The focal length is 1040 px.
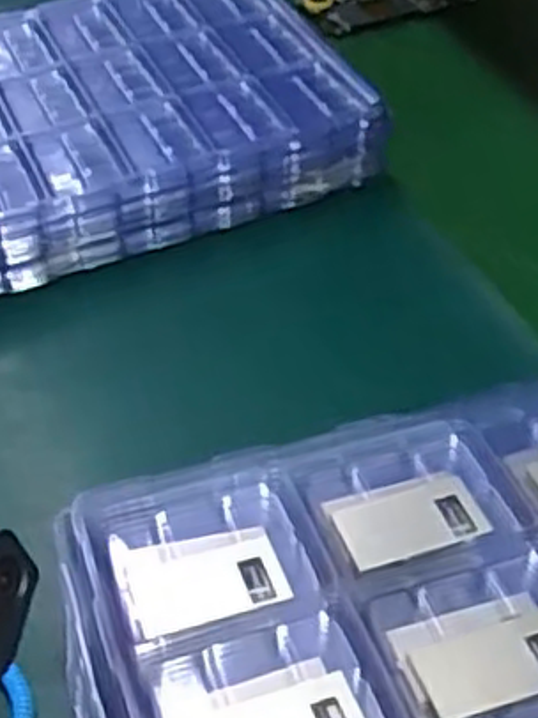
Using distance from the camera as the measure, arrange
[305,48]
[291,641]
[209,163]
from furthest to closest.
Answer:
[305,48]
[209,163]
[291,641]

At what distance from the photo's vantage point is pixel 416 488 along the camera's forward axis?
0.329m

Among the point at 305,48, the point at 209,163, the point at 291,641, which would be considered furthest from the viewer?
the point at 305,48

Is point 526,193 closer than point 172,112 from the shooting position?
No

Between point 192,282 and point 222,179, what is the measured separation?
0.193 ft

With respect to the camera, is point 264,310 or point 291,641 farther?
point 264,310

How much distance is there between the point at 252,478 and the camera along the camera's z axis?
12.78 inches

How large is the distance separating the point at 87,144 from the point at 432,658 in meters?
0.375

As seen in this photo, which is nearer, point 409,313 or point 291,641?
point 291,641

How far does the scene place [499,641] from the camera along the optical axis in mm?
293

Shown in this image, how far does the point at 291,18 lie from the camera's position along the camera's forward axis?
2.131 feet

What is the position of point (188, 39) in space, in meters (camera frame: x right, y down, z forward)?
(-0.050, -0.199, 0.642)

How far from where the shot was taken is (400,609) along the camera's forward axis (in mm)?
301

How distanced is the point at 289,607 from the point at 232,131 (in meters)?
0.351

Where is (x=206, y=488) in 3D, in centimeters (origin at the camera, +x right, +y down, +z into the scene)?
(-2.0, 4.0, 32.1)

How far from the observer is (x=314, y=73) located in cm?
61.5

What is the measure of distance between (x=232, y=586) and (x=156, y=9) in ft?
1.535

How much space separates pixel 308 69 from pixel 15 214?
20.8 cm

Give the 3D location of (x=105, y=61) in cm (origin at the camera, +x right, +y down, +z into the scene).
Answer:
(-9.9, -18.0, 61.6)

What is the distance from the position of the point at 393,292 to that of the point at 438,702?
0.333 m

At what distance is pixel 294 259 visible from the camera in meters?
0.579

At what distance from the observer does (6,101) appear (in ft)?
1.950

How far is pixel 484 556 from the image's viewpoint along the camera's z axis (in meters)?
0.311
